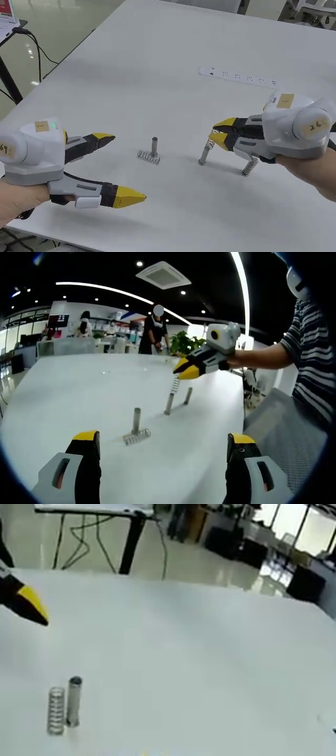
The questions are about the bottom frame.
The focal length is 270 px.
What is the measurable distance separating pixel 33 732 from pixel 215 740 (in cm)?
19.3

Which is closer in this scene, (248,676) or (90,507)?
(248,676)

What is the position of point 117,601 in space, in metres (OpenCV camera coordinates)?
(-0.092, -0.054, 0.490)

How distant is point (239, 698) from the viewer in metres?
0.359

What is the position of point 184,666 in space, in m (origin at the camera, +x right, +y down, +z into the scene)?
(0.023, 0.051, 0.382)

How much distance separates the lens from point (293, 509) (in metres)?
4.981

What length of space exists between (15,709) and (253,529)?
5.484m

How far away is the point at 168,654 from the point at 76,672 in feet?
0.467

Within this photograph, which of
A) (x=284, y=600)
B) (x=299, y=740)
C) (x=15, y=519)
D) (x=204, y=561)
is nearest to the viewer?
(x=299, y=740)

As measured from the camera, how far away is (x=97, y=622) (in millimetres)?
408

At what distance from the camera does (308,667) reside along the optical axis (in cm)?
51.3

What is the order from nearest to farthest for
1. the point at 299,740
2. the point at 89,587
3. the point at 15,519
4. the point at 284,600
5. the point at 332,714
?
the point at 299,740 < the point at 332,714 < the point at 89,587 < the point at 284,600 < the point at 15,519

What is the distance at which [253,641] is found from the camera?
0.526 m

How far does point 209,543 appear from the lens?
4.928 m

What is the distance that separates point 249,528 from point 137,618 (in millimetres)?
5180

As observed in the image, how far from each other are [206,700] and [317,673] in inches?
12.54

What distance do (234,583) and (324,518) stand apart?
2921 mm

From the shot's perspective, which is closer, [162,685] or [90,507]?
[162,685]

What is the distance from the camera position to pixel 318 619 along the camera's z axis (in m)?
0.871

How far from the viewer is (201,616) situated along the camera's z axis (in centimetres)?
54.5

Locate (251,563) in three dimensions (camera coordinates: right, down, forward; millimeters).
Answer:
(1668, -1319, 5061)

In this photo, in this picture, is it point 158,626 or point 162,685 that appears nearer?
point 162,685

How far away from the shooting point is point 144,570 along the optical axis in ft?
10.199
